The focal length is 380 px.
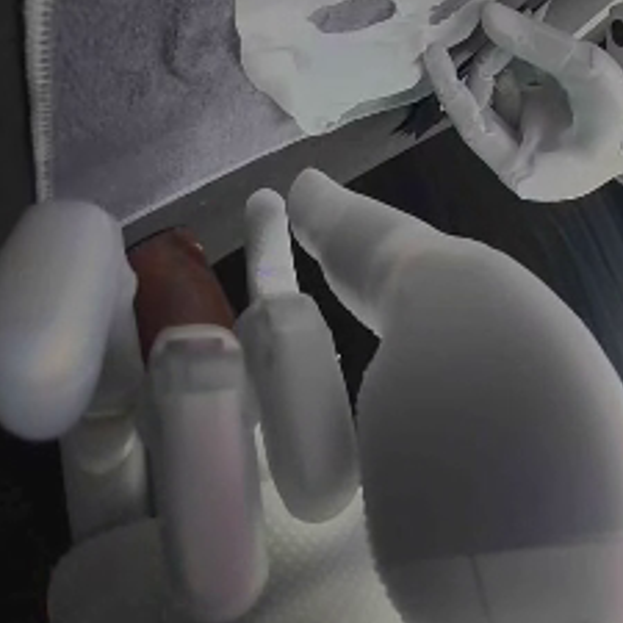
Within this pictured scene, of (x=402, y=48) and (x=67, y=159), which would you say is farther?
(x=402, y=48)

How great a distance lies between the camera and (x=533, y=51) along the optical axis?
0.599 feet

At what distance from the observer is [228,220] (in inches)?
10.65

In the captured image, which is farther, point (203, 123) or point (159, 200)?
point (159, 200)

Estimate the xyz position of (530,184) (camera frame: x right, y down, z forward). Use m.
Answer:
(0.163, -0.077, 0.243)

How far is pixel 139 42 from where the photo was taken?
8.8 cm

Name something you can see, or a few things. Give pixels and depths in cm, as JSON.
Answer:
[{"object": "brown holder", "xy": [175, 281], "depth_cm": 19.3}]

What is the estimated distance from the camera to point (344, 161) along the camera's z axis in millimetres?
343

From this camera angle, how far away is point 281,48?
0.427 ft

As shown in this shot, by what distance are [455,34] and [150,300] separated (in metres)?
0.224

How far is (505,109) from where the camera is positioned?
247 mm

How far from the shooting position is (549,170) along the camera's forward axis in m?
0.232

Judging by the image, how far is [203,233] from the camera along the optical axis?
0.851 ft

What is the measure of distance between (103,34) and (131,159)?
55 mm

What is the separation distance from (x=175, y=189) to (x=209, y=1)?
9.4 cm

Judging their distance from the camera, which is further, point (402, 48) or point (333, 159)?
point (333, 159)

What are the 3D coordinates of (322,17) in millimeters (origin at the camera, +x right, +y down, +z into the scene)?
(2, -91, 128)

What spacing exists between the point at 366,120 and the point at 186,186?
0.157 m
